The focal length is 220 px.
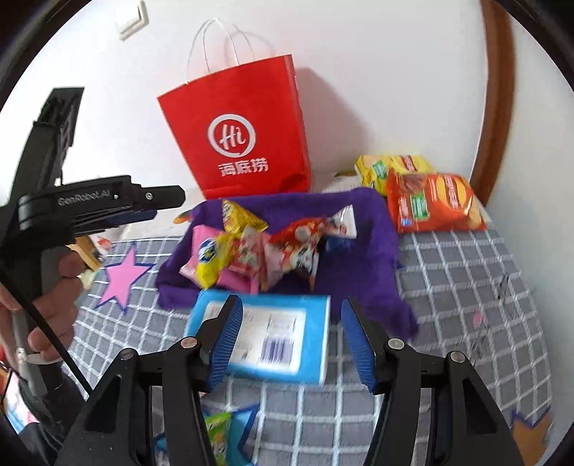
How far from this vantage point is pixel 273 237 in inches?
11.89

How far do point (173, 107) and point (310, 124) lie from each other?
0.915ft

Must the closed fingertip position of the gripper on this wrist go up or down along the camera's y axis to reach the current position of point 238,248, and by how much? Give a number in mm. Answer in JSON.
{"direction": "up", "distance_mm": 30}

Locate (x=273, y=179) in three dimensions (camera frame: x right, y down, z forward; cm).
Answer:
(-3.3, -11.9, 39.3)

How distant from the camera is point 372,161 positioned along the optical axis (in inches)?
15.36

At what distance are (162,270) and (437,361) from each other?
354 millimetres

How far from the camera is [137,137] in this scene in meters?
0.425

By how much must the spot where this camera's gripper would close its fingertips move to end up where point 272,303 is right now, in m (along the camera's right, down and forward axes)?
(-0.021, 0.026, 0.098)

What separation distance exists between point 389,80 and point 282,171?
298 mm

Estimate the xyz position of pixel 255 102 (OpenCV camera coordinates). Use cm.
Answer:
(-5.5, -21.5, 28.1)

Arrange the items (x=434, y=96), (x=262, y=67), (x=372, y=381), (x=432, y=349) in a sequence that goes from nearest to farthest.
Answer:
1. (x=372, y=381)
2. (x=432, y=349)
3. (x=262, y=67)
4. (x=434, y=96)

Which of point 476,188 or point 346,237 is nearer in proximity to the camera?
point 346,237

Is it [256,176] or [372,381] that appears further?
[256,176]

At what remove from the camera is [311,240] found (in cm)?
28.8

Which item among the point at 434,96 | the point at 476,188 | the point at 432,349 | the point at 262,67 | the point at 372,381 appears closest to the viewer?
the point at 372,381

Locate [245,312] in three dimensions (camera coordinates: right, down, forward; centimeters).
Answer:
(-4.9, 7.3, 22.6)

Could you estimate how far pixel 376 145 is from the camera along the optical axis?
439mm

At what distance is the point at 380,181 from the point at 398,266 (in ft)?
0.537

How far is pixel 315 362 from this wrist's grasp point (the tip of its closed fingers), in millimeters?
92

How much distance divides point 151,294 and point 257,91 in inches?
14.89

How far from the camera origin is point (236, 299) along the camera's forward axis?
0.368 ft

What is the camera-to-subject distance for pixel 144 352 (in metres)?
0.258

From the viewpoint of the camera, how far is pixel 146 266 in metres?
0.379

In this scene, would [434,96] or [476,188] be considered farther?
[476,188]

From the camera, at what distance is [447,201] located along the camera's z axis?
11.68 inches

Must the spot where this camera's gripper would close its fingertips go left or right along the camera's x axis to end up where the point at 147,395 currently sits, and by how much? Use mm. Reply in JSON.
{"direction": "left", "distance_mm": 56}

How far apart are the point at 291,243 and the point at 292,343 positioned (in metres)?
0.132
